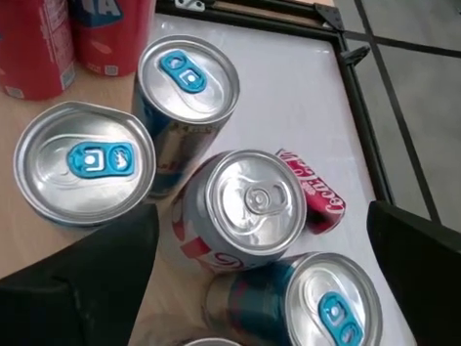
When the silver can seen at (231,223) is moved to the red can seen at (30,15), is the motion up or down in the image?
up
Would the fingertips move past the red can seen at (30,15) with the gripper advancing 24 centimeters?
yep
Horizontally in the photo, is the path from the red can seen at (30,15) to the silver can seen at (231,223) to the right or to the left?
right
